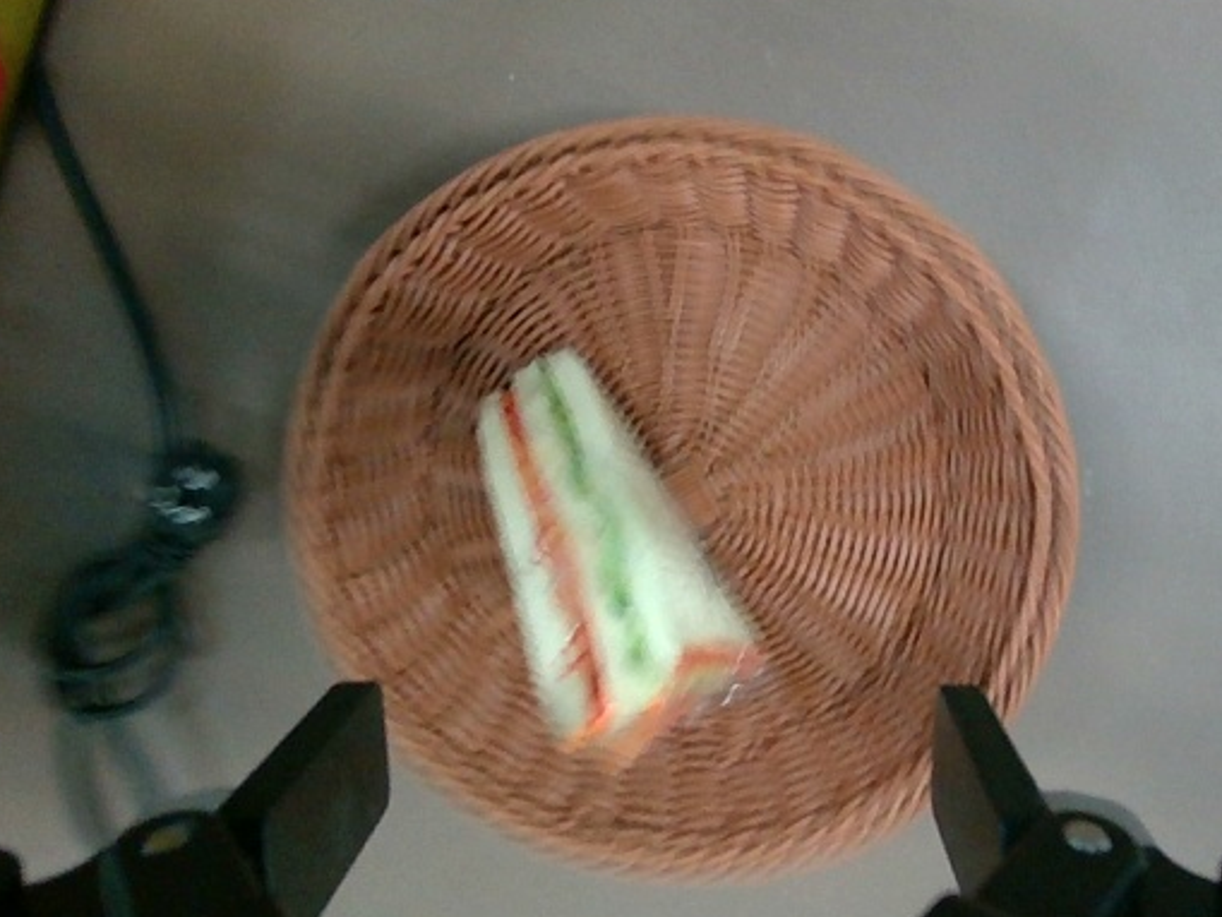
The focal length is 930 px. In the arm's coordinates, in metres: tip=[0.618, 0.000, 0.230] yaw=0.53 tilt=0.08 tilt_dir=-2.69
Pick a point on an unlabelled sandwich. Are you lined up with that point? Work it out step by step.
Unlabelled sandwich: at (606, 560)
Spot straight below the gripper: (744, 445)
Offset right in the image: about -0.040 m
Offset up in the image: about -0.022 m
Image right, in the arm's axes = (cos(yaw), sin(yaw)) = (cos(0.53), sin(0.53)) = (0.863, 0.506)
Image up, in the arm's axes = (-sin(yaw), cos(yaw)) = (-0.506, 0.863)
Move = offset right * image right + offset up * image up = -0.040 * (0.863, 0.506) + (-0.022) * (-0.506, 0.863) = (-0.023, -0.039) m
Goal = tip + move = (0.618, 0.000) + (-0.023, -0.039) = (0.595, -0.039) m
Length of the move = sqrt((-0.023)^2 + (-0.039)^2) = 0.045 m
Lined up (within 0.02 m)? 0.045 >= 0.02, so no
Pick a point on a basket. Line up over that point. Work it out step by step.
Basket: at (899, 361)
Spot straight below the gripper: (744, 445)
Offset right in the image: about 0.061 m
Offset up in the image: about 0.034 m
Image right, in the arm's axes = (cos(yaw), sin(yaw)) = (cos(0.53), sin(0.53)) = (0.863, 0.506)
Image up, in the arm's axes = (-sin(yaw), cos(yaw)) = (-0.506, 0.863)
Move = offset right * image right + offset up * image up = 0.061 * (0.863, 0.506) + 0.034 * (-0.506, 0.863) = (0.035, 0.060) m
Goal = tip + move = (0.618, 0.000) + (0.035, 0.060) = (0.653, 0.060) m
Length of the move = sqrt(0.035^2 + 0.060^2) = 0.069 m
Already lined up (within 0.02 m)? 0.069 >= 0.02, so no
